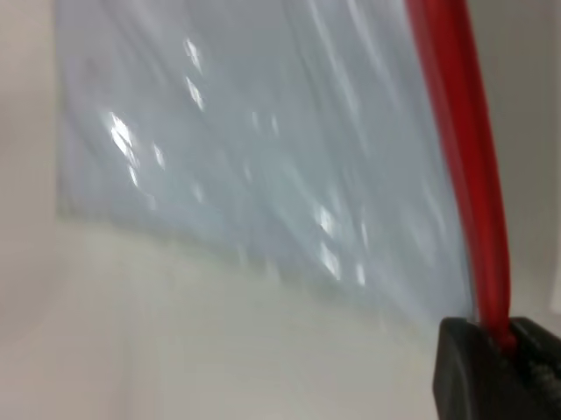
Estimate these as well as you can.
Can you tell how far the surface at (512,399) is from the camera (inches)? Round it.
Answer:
3 in or so.
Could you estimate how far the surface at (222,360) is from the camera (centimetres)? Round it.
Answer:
It's 20 cm away.
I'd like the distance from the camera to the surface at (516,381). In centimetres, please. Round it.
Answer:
I'd estimate 9 cm.
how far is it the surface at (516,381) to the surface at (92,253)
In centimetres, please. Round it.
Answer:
About 20 cm.
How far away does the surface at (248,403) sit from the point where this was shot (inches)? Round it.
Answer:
Its depth is about 8 in.
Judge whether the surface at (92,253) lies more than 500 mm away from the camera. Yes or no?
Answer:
no
